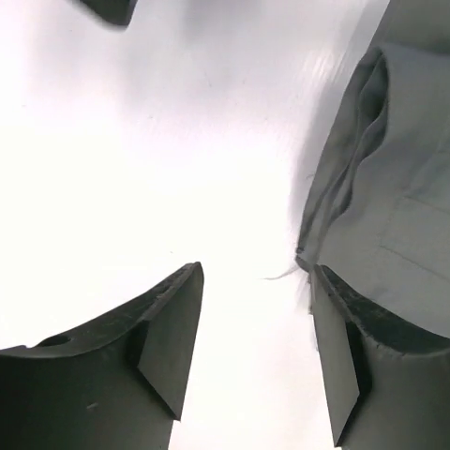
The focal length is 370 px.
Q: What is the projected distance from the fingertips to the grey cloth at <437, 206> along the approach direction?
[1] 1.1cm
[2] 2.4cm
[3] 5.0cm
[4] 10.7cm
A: [4]
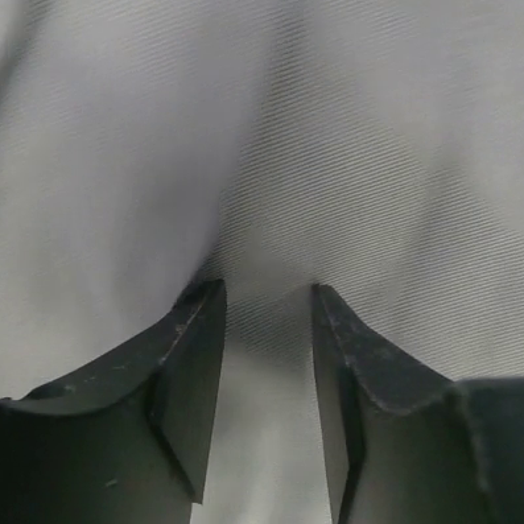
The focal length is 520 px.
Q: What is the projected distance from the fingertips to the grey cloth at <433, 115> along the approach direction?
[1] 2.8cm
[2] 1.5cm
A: [1]
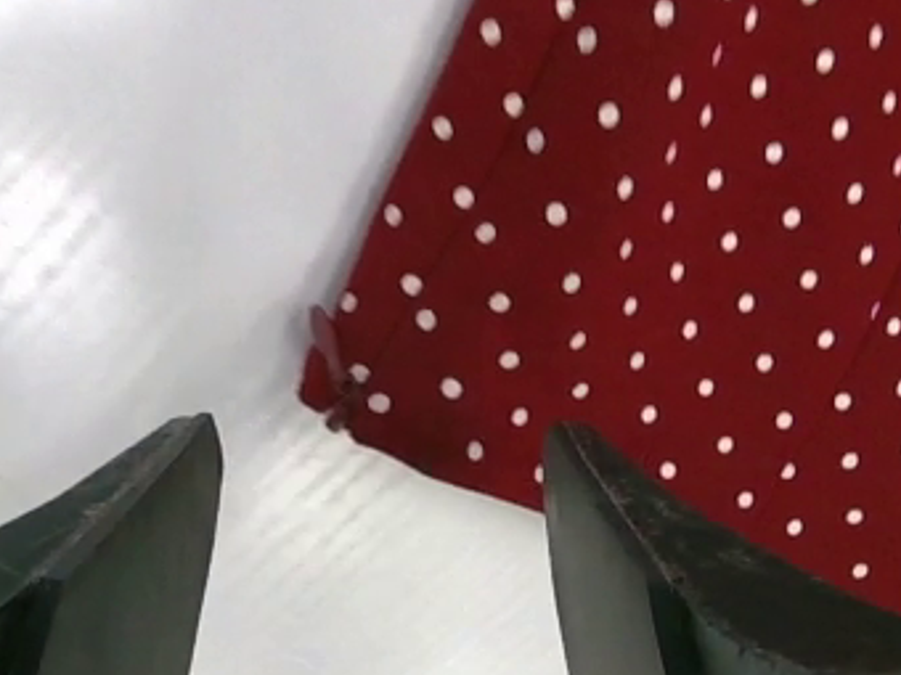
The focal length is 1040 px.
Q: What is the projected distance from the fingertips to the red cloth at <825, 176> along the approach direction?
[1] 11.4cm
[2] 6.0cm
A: [2]
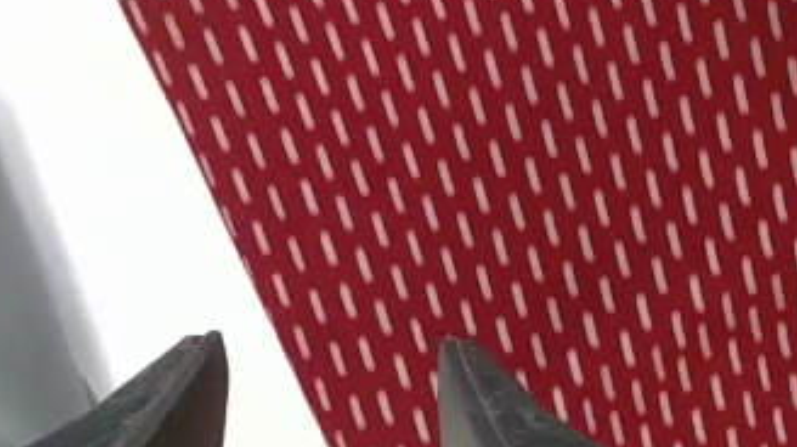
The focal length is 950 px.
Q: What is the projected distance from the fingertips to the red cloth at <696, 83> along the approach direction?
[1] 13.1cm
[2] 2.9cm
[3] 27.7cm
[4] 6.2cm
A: [1]
